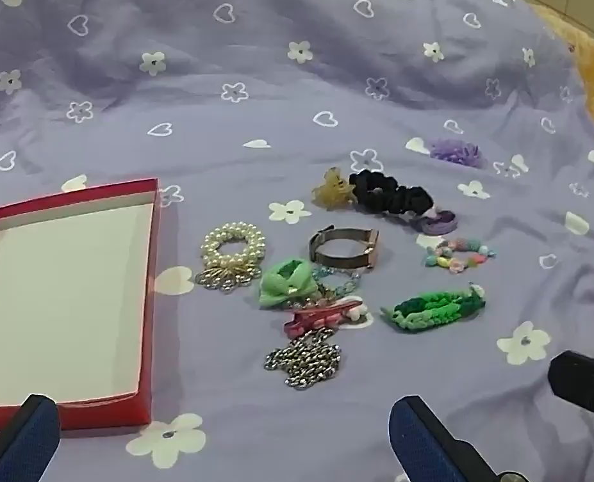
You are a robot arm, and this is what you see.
Is it more than 20 inches from the camera to the lilac quilt at (243, 77)?
Yes.
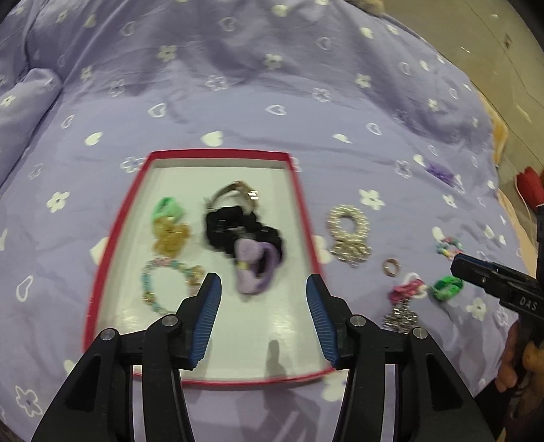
Is it more than 3 inches from the camera to the red-rimmed tray at (120, 221)?
Yes.
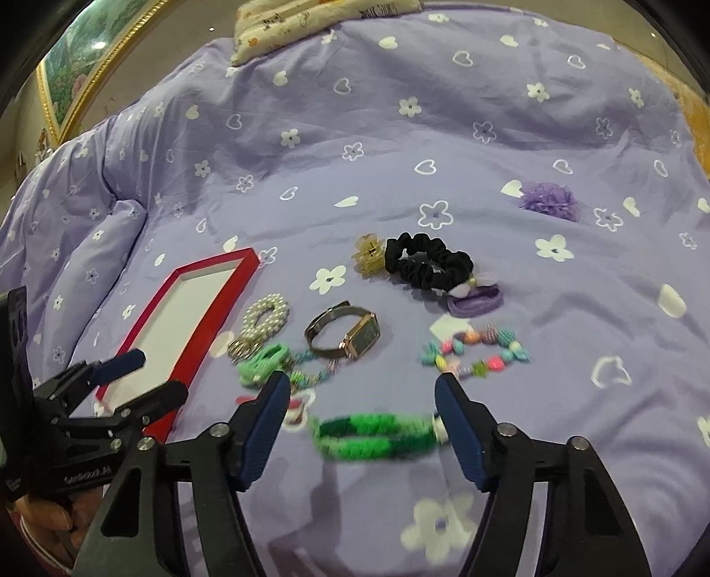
Is it more than 4 inches from the camera to the spot at (506, 225)?
Yes.
